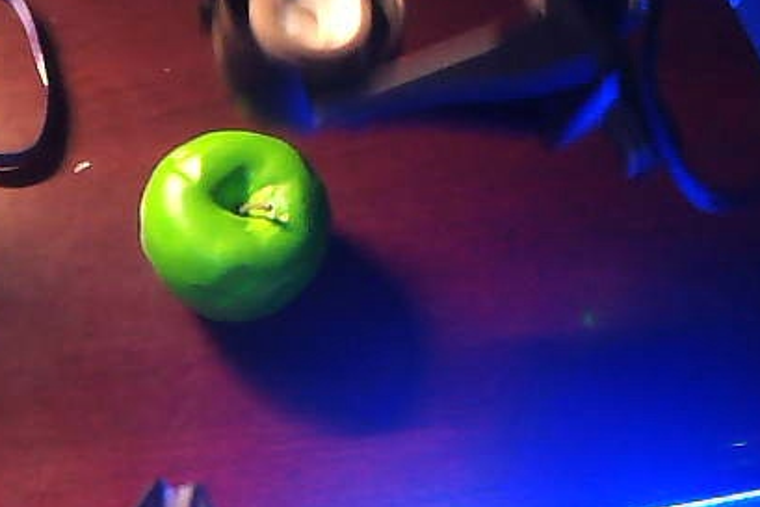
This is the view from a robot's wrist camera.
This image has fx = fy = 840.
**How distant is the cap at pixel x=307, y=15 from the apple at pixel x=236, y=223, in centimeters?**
10 cm

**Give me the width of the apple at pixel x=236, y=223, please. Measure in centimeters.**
8 cm

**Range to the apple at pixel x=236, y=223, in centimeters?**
33 cm

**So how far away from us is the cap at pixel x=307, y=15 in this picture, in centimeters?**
28 cm

